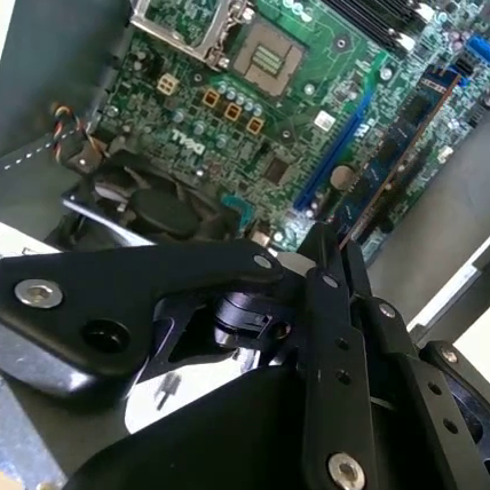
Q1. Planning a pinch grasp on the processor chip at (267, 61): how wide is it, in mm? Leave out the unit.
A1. 39

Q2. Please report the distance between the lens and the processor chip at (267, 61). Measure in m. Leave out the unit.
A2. 0.322

